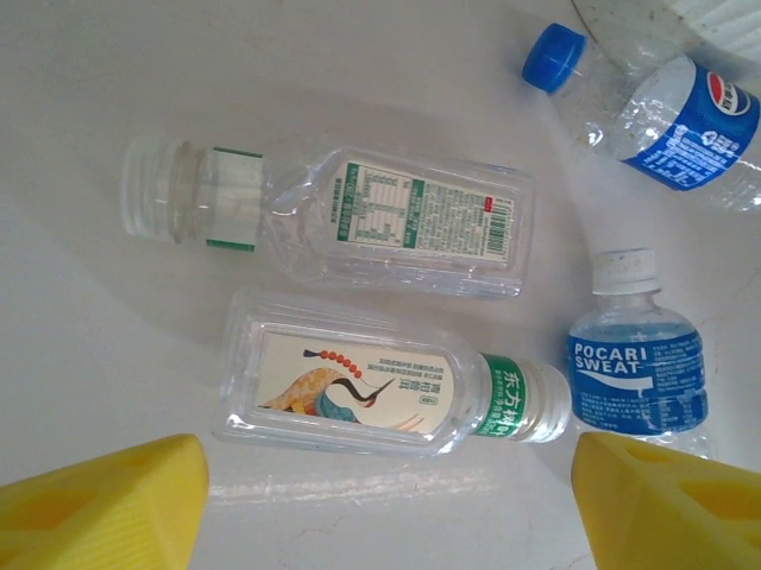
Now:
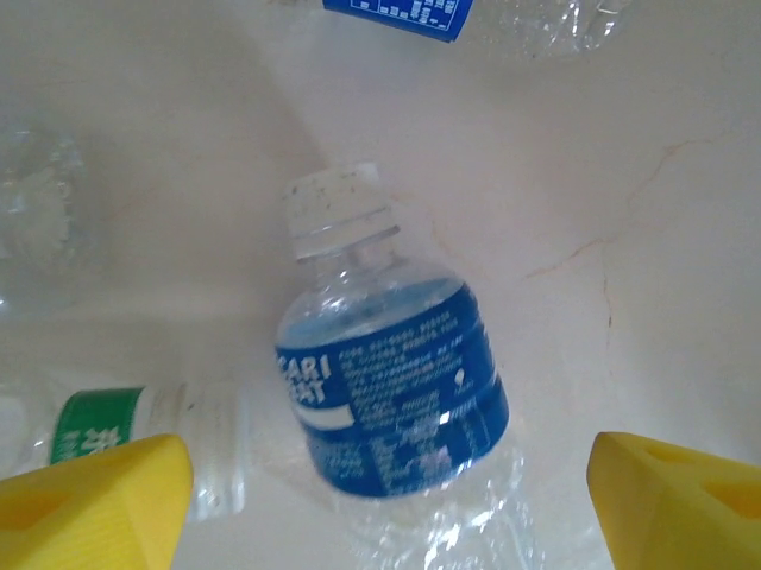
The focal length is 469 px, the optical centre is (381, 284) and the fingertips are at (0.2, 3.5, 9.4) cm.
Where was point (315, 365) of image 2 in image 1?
[636, 352]
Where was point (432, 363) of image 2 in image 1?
[694, 361]
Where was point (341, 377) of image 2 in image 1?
[653, 360]
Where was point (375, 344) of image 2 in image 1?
[673, 345]
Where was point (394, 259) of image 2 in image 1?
[653, 306]
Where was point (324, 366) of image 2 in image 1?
[642, 353]
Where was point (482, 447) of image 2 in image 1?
[705, 414]
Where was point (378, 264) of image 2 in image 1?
[643, 307]
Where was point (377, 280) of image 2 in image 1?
[643, 315]
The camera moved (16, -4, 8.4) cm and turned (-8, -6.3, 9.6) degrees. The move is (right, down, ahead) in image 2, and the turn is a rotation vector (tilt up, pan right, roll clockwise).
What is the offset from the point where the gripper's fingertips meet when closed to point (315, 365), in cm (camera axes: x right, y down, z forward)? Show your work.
In image 1: (636, 352)
Lens distortion: small
Without the rotation = (636, 352) rotated by (8, 6.3, -9.6) degrees = (709, 238)
Disparity in x = 709 - 315 = 394 px
Pixels from centre = 709 - 381 = 328 px
Depth = (focal length × move right - pixels from centre × move ahead) / disparity = (469 × 16 - 328 × 8.4) / 394 = (7504 - 2755.2) / 394 = 4748.8 / 394 = 12.1 cm
Right of the camera = (x - centre x) × depth / focal length = (315 - 381) × 12.1 / 469 = -1.7 cm
Down from the camera = (y - centre y) × depth / focal length = (365 - 284) × 12.1 / 469 = 2.1 cm
Offset = (right, down, depth) - fingertips = (-1.7, 2.1, 12.1) - (0.2, 3.5, 9.4) = (-1.9, -1.4, 2.7) cm
If I closed now, would that point be between the fingertips? no
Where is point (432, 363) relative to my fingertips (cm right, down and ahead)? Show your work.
In image 1: (694, 361)
Lens distortion: small
Without the rotation = (694, 361) rotated by (8, 6.3, -9.6) degrees = (776, 237)
Disparity in x = 776 - 432 = 344 px
Pixels from centre = 776 - 381 = 395 px
Depth = (focal length × move right - pixels from centre × move ahead) / disparity = (469 × 16 - 395 × 8.4) / 344 = (7504 - 3318) / 344 = 4186 / 344 = 12.2 cm
Right of the camera = (x - centre x) × depth / focal length = (432 - 381) × 12.2 / 469 = 1.3 cm
Down from the camera = (y - centre y) × depth / focal length = (363 - 284) × 12.2 / 469 = 2.1 cm
Offset = (right, down, depth) - fingertips = (1.3, 2.1, 12.2) - (0.2, 3.5, 9.4) = (1.1, -1.4, 2.8) cm
If I closed now, would that point be between the fingertips? no
